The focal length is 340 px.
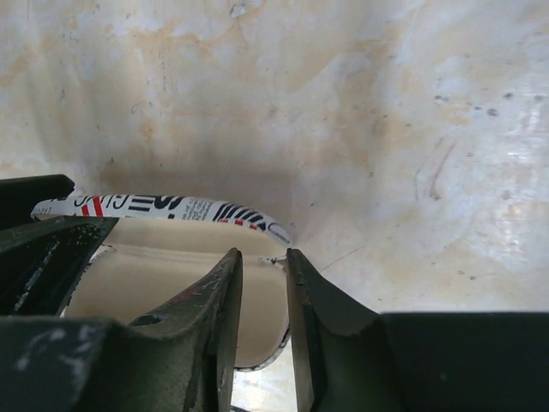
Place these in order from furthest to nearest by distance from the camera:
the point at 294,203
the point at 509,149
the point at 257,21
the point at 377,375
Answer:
the point at 294,203 → the point at 257,21 → the point at 509,149 → the point at 377,375

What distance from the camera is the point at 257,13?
0.515ft

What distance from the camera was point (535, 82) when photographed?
0.127 m

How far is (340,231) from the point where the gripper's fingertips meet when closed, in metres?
0.048

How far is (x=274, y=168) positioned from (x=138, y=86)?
0.314 feet

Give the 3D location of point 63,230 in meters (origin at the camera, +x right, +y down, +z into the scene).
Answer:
(-0.111, 0.011, 0.175)

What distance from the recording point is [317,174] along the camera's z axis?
6.74 inches

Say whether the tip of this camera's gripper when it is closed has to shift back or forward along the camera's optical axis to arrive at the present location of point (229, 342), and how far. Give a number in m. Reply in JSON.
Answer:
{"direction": "back", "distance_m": 0.049}

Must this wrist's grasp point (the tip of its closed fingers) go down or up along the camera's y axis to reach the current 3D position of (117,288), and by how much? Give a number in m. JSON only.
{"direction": "down", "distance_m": 0.033}

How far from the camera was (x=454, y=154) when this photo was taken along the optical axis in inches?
5.70

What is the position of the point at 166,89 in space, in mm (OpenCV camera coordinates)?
(-61, -67, 189)

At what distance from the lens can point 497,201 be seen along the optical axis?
0.473ft

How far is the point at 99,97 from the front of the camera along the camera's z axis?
0.209 m

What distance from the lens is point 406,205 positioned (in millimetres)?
159

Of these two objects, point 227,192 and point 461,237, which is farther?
point 227,192

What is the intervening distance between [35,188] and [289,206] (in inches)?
6.22

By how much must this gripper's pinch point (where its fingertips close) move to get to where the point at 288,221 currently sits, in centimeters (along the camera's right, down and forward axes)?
(1.2, -1.3, 3.7)

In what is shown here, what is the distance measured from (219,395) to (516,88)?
14.9cm

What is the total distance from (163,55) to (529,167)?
18.4 centimetres

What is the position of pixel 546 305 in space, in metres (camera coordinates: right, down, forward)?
(0.123, 0.044, 0.150)

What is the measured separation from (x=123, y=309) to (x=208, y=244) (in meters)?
0.072

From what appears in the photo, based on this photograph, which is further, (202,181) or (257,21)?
(202,181)

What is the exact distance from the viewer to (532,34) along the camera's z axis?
0.123 m

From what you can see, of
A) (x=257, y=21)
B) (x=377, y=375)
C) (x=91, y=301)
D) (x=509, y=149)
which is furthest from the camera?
(x=91, y=301)

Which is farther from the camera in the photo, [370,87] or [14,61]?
[14,61]

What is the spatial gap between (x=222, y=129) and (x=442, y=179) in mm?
113

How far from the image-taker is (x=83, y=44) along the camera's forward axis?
0.201 meters
